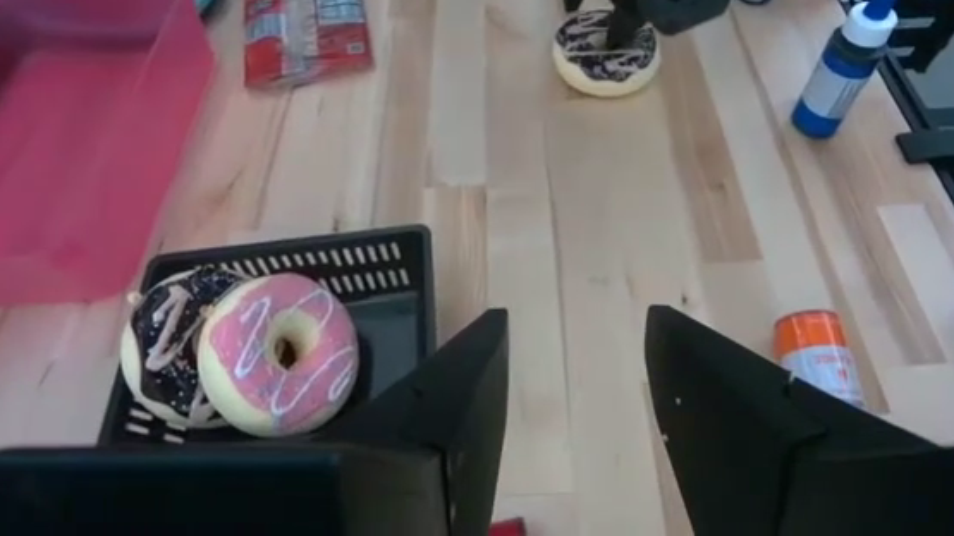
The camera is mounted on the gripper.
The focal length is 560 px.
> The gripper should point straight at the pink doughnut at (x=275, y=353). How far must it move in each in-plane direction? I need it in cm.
Left by 13.8 centimeters, down by 9.4 centimeters
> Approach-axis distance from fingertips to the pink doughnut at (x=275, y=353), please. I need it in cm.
About 14.0 centimeters
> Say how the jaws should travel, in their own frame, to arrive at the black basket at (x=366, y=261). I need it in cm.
Left by 10.7 centimeters, down by 7.0 centimeters, forward by 20.0 centimeters
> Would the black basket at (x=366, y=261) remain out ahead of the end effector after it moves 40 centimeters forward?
No
